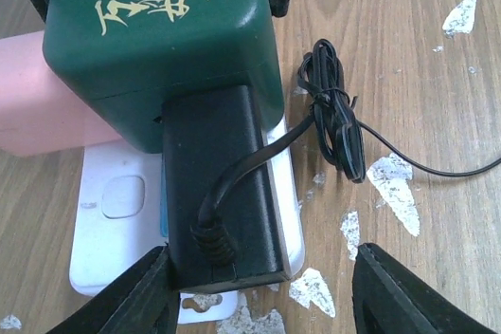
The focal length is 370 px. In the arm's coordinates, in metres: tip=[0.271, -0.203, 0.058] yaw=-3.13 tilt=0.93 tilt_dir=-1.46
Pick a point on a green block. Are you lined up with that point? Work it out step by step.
Green block: pixel (160, 17)
Where the gripper would land, going straight down: (265, 268)
Error right in the image ≈ -0.018 m
Error up in the image ≈ 0.050 m
Image right, in the arm's axes = (cos(yaw), sin(yaw)) = (cos(-3.13), sin(-3.13)) = (-1.000, -0.012)
Image up, in the arm's axes = (-sin(yaw), cos(yaw)) = (0.012, -1.000)
Move = error right × image right + error up × image up = -0.018 × (-1.000, -0.012) + 0.050 × (0.012, -1.000) = (0.019, -0.050) m
Target = tip + move = (0.271, -0.203) + (0.019, -0.050) = (0.290, -0.253) m
Length of the move = √(0.019² + (-0.050)²) = 0.053 m
Lined up (within 0.02 m)? 0.053 ≥ 0.02, so no
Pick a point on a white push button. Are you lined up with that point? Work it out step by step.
White push button: pixel (124, 192)
Where the gripper would land, going straight down: (265, 268)
Error right in the image ≈ -0.053 m
Error up in the image ≈ 0.030 m
Image right, in the arm's axes = (cos(yaw), sin(yaw)) = (cos(-3.13), sin(-3.13)) = (-1.000, -0.012)
Image up, in the arm's axes = (-sin(yaw), cos(yaw)) = (0.012, -1.000)
Move = error right × image right + error up × image up = -0.053 × (-1.000, -0.012) + 0.030 × (0.012, -1.000) = (0.053, -0.029) m
Target = tip + move = (0.271, -0.203) + (0.053, -0.029) = (0.324, -0.232) m
Length of the move = √(0.053² + (-0.029)²) = 0.060 m
Lined up (within 0.02 m)? 0.060 ≥ 0.02, so no
